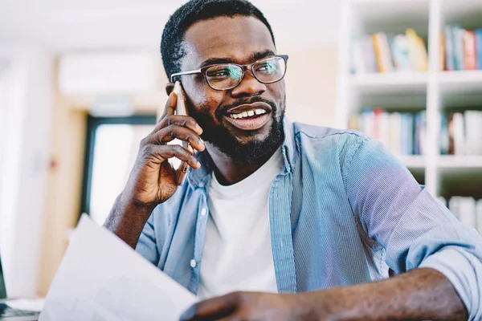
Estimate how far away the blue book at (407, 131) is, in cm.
238.7
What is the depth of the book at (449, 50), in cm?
233.0
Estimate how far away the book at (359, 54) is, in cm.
247.9
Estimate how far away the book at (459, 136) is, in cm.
227.1
